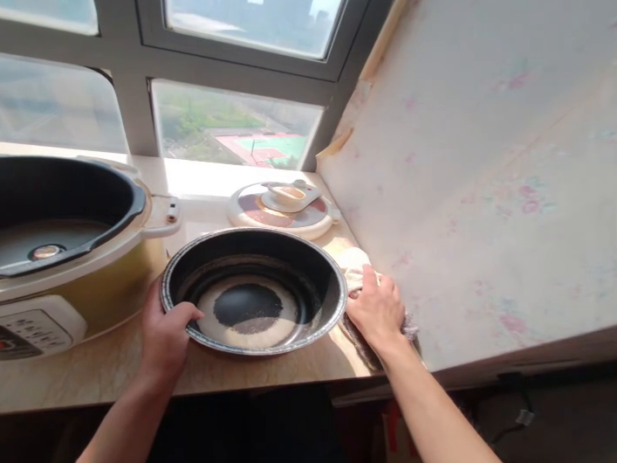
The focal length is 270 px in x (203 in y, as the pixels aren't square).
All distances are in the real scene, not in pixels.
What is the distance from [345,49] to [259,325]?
31.52 inches

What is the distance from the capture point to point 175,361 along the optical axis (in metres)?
0.26

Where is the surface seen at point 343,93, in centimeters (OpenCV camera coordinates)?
(9.1, -48.2, 71.2)

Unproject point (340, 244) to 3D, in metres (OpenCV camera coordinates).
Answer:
(0.071, 0.039, 0.629)

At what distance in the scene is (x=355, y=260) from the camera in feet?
1.74

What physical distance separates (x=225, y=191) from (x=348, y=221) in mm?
346

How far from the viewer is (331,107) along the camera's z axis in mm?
739

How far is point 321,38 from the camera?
62.9 cm

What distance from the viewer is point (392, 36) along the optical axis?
0.53 meters

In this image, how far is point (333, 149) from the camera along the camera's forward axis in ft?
2.57

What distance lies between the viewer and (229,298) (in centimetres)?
44.4

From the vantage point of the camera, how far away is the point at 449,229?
41.8 centimetres

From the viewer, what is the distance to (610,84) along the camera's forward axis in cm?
26.0

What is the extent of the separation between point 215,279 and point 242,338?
5.25 inches

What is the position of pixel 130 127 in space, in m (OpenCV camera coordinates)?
(-0.482, -0.374, 0.690)

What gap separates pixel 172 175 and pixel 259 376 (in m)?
0.67
